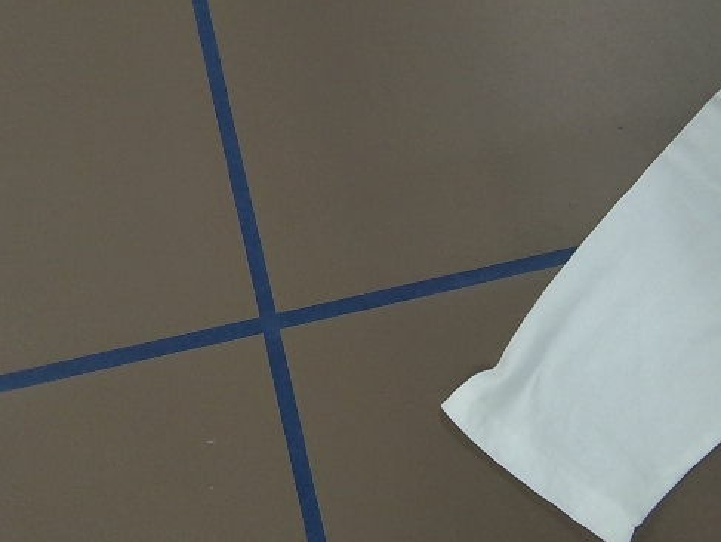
Prompt: Determine whether point (70,516) or point (351,171) is closer to the camera.
Response: point (70,516)

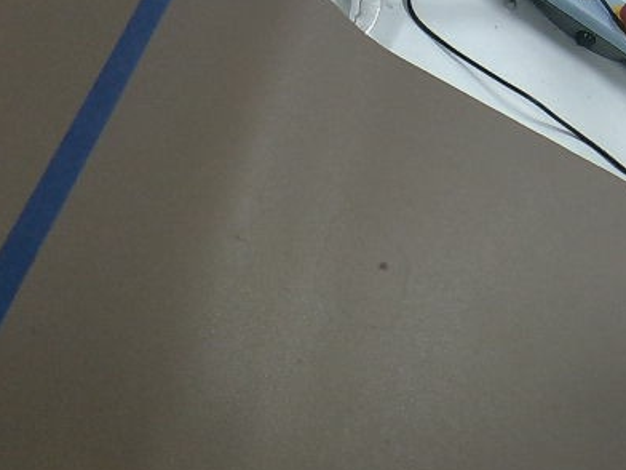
Prompt: Determine whether point (21,184) or point (467,286) is closer to the camera.
Response: point (21,184)

